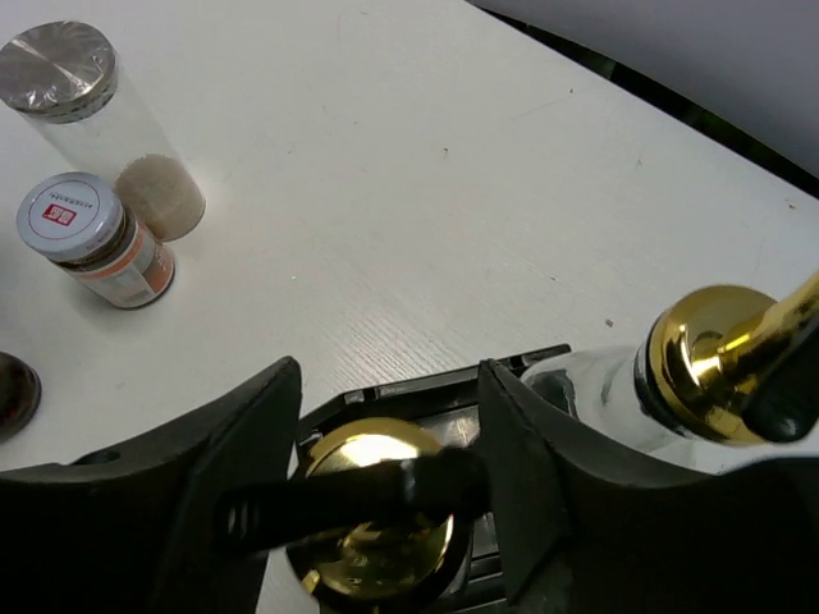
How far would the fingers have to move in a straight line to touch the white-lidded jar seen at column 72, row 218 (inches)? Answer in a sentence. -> The straight-line distance between the gripper tips and the white-lidded jar seen at column 72, row 218 is 11.0 inches.
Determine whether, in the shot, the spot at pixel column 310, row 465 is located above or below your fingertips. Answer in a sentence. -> The spot at pixel column 310, row 465 appears below the fingertips in the shot.
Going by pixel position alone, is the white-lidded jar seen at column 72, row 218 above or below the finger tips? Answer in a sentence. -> The white-lidded jar seen at column 72, row 218 appears above the finger tips in the image.
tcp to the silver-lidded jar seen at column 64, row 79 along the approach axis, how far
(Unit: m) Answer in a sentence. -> The remaining forward travel before the fingers are even with the silver-lidded jar seen at column 64, row 79 is 0.200 meters.
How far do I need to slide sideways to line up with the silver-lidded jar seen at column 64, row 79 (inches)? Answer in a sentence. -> Measured sideways from the fingers, the position of the silver-lidded jar seen at column 64, row 79 is 7.6 inches to the left.
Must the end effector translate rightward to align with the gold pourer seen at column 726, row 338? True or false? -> True
